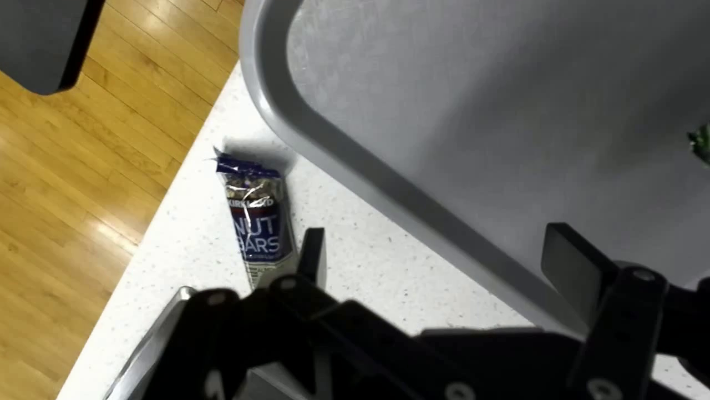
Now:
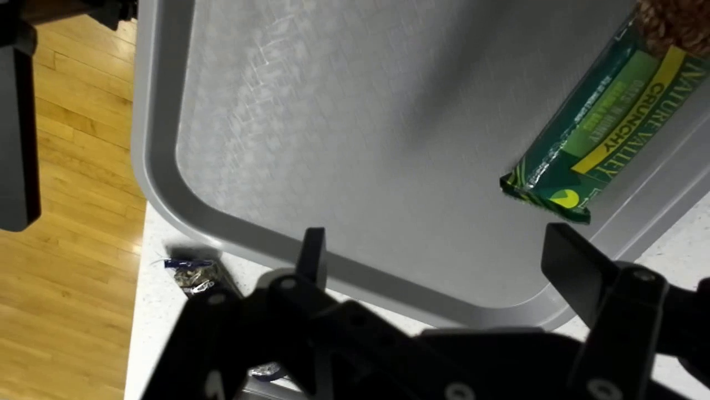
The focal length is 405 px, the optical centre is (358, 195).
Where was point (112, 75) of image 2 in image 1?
[143, 31]
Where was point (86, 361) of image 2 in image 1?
[9, 329]
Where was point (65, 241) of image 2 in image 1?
[33, 190]
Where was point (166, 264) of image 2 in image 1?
[219, 168]
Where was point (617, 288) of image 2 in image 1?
on the gripper
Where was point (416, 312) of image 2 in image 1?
[511, 293]
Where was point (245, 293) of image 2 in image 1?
[297, 231]
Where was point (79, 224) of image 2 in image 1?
[55, 176]
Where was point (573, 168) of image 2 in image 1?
out of view
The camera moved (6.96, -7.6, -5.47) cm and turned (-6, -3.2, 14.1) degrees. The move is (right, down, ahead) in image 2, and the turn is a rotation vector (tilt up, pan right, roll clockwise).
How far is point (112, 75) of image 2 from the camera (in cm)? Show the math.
Same point in image 1: (143, 31)
Lens distortion: small
With the camera's turn undone = (143, 31) rotated by (6, 3.2, -14.1) degrees = (124, 42)
Parallax in y = 42 - 75 = -33 px
Pixels from centre = 42 - 195 = -153 px
Depth = (focal length * move down - pixels from centre * move ahead) / parallax = (405 * (-7.6) - (-153) * (-5.47)) / (-33) = (-3078 - 836.91) / (-33) = -3914.91 / (-33) = 118.6 cm
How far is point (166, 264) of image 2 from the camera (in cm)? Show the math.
Same point in image 1: (219, 168)
Lens distortion: small
With the camera's turn undone = (219, 168) rotated by (6, 3.2, -14.1) degrees = (235, 158)
Parallax in y = 158 - 264 = -106 px
Pixels from centre = 158 - 195 = -37 px
Depth = (focal length * move down - pixels from centre * move ahead) / parallax = (405 * (-7.6) - (-37) * (-5.47)) / (-106) = (-3078 - 202.39) / (-106) = -3280.39 / (-106) = 30.9 cm
